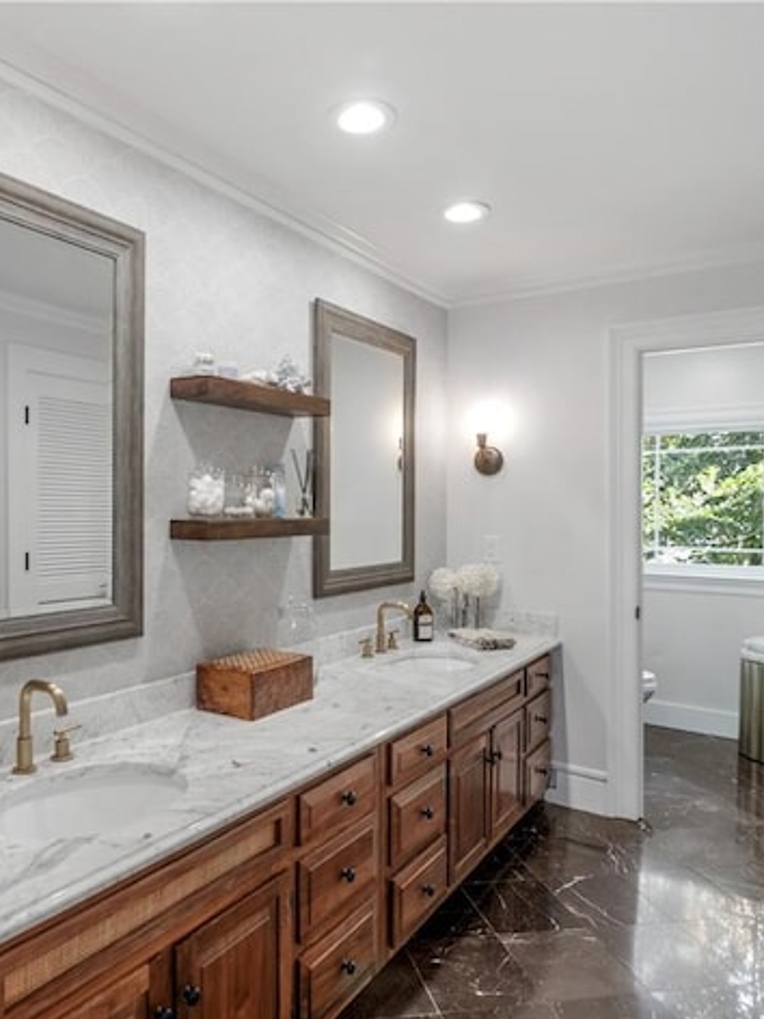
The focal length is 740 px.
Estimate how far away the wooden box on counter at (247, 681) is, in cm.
218.8
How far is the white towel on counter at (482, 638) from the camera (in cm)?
323.1
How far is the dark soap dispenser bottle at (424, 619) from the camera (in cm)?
329.1
